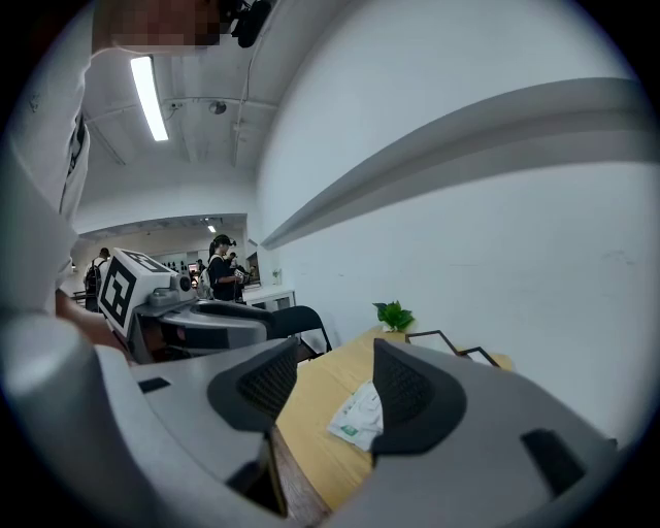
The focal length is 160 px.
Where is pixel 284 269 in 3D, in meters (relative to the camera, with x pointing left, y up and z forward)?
(0.707, -0.081, 2.193)

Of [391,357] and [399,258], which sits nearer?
[391,357]

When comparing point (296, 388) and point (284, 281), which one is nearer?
point (296, 388)

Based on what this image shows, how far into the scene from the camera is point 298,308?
1.114 meters

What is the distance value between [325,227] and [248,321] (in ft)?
3.546

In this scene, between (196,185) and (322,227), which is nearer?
(322,227)

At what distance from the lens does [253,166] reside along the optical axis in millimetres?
2876

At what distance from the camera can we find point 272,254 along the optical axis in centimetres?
267.8

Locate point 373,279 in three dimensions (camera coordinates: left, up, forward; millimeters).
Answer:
(-219, -86, 816)

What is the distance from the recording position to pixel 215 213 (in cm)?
253.0

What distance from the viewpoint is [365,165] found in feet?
1.956

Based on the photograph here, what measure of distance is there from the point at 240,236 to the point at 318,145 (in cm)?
499.3

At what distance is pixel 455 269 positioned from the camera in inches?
18.64

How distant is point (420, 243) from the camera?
1.903 ft

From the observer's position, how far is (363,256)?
0.861 meters

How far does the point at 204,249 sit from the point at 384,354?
19.469 ft

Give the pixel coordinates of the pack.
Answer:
(358, 418)

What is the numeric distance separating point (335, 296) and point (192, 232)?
555.3 centimetres
